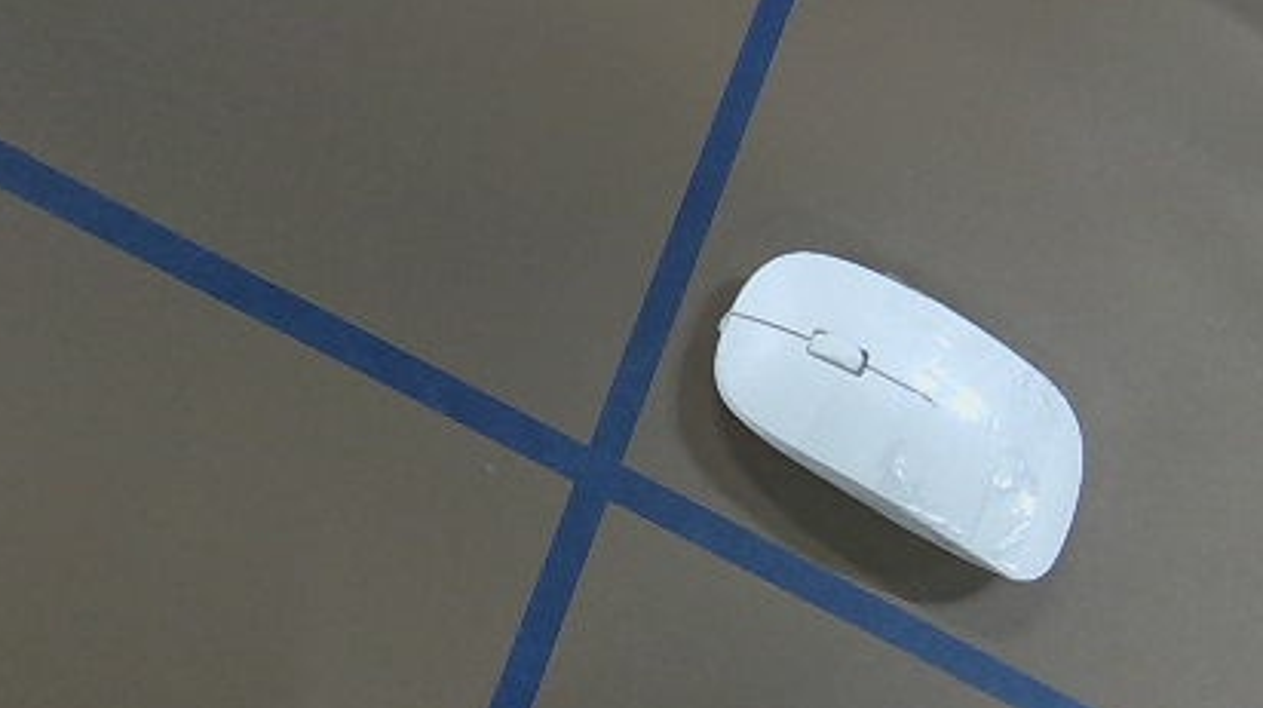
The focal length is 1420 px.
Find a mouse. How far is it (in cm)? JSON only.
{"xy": [875, 384], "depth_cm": 36.6}
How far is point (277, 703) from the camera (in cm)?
31.6
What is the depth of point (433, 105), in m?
0.36
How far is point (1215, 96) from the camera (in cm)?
45.8
